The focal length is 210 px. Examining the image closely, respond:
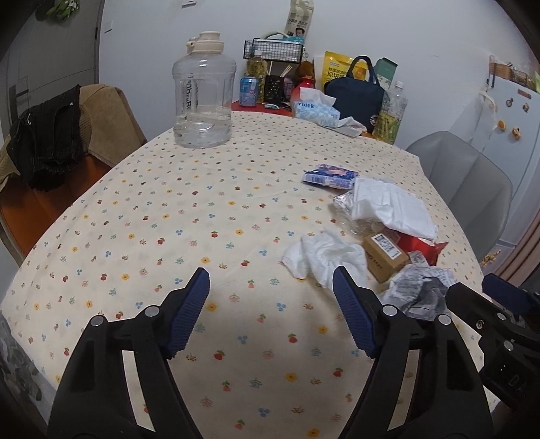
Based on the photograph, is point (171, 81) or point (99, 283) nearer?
point (99, 283)

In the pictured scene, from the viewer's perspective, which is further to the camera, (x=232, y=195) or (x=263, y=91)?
(x=263, y=91)

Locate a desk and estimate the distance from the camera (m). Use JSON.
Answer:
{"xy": [189, 216], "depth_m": 0.224}

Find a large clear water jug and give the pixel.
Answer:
[203,98]

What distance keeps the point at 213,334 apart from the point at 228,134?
1.202ft

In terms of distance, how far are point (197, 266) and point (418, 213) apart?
0.242 metres

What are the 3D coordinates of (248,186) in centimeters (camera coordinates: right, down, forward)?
(-2.9, -4.0, 28.3)

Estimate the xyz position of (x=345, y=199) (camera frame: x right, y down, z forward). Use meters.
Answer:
(0.097, -0.022, 0.253)

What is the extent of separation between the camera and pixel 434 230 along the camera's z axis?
0.174m

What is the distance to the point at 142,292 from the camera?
14.5cm

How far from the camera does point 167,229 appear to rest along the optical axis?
0.205 metres

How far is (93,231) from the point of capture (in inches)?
7.03

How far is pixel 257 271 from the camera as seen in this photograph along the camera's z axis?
0.184 metres

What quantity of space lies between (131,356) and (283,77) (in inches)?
37.99

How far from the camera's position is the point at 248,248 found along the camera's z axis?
20.3 centimetres

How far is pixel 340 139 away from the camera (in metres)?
0.515

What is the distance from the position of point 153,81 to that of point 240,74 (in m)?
0.577

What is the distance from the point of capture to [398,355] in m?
0.047

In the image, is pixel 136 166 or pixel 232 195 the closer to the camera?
pixel 232 195
